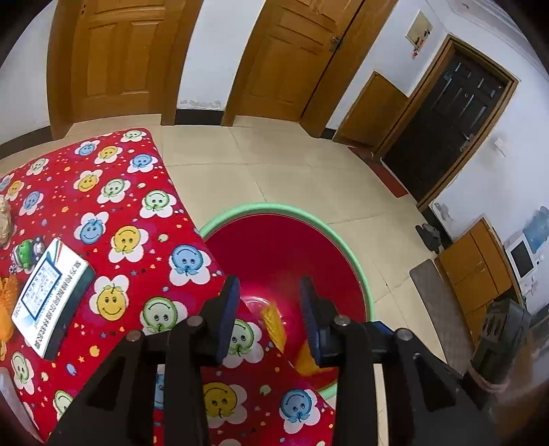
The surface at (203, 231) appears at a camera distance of 23.0 cm.
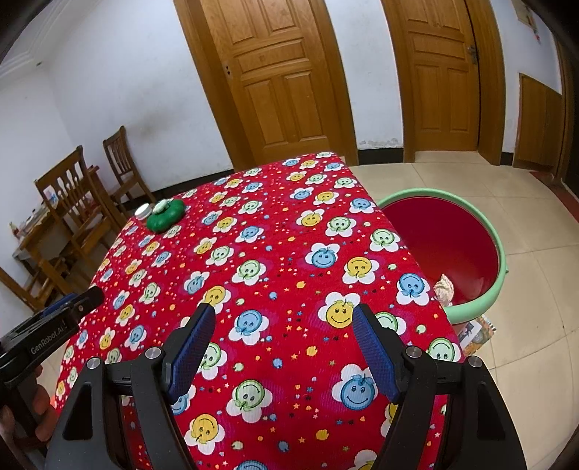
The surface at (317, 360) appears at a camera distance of 16.3 cm.
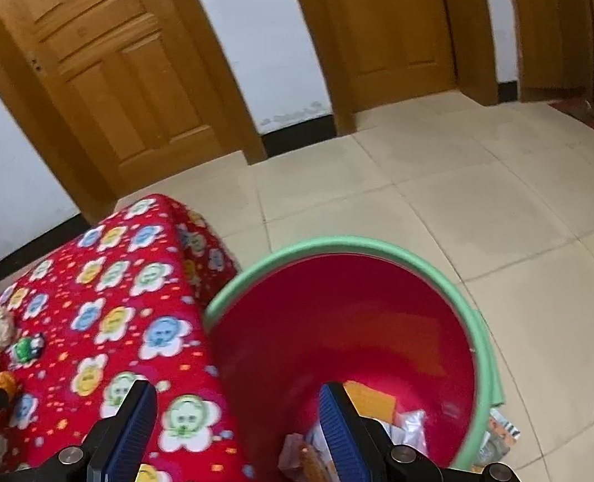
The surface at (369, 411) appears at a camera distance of 37.8 cm.
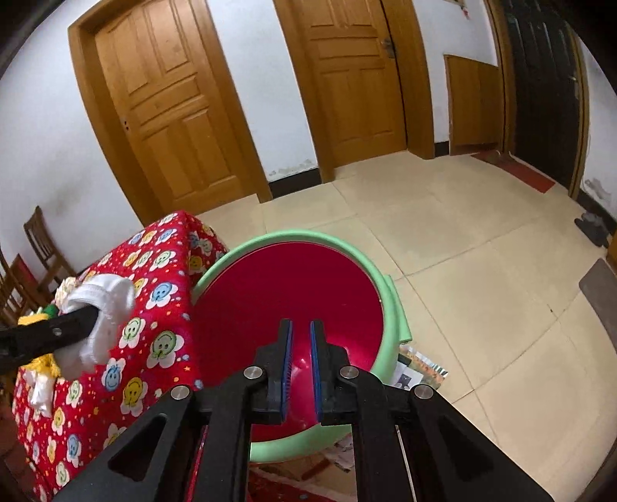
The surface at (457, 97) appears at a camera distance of 122.5 cm.
